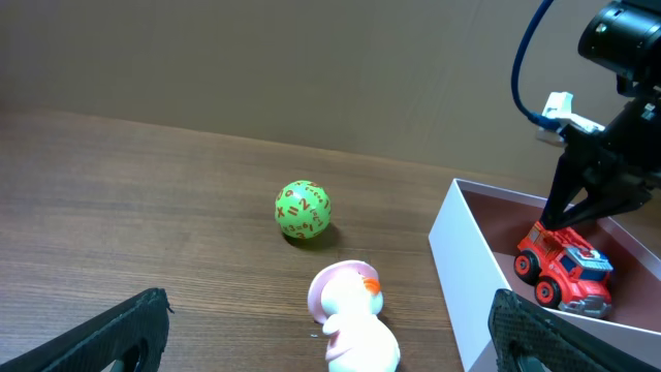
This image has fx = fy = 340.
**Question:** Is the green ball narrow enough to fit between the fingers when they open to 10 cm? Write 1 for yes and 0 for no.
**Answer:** 1

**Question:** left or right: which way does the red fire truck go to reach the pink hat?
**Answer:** Left

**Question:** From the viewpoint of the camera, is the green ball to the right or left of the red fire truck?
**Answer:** Left

